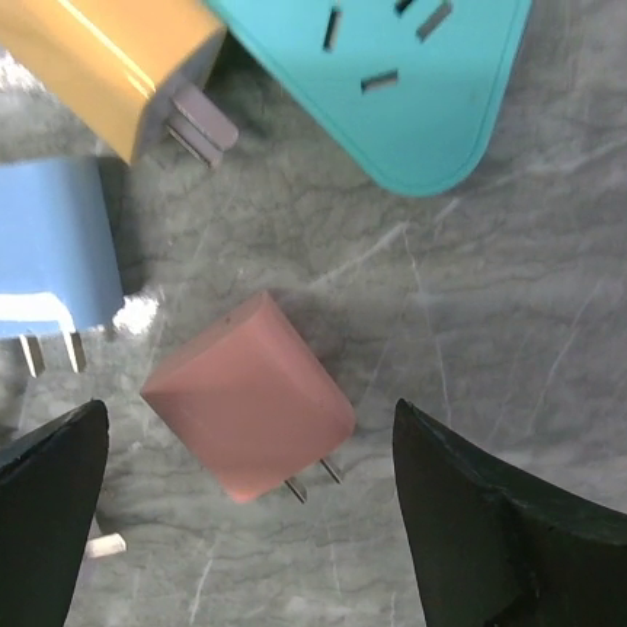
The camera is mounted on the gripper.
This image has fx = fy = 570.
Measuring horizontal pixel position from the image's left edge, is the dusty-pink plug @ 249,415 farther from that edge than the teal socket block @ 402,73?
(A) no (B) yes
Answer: A
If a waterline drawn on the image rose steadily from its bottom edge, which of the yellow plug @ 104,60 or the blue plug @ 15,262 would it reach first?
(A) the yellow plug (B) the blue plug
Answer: B
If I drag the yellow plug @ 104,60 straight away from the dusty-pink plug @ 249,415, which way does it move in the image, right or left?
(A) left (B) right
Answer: A
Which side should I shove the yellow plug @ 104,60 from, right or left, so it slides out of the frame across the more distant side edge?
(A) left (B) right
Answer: A
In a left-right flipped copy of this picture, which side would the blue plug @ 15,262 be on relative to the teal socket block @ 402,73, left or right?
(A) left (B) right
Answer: B
